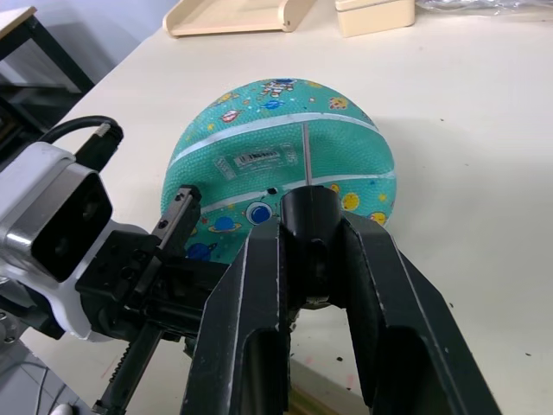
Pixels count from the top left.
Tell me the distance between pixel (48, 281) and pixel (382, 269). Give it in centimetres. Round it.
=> 15 cm
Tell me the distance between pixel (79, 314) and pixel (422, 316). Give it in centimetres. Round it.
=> 17 cm
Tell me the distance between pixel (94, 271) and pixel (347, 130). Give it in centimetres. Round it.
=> 16 cm
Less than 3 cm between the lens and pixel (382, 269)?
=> No
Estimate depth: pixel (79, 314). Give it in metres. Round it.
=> 0.17 m
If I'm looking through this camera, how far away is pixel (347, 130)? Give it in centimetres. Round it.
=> 21 cm
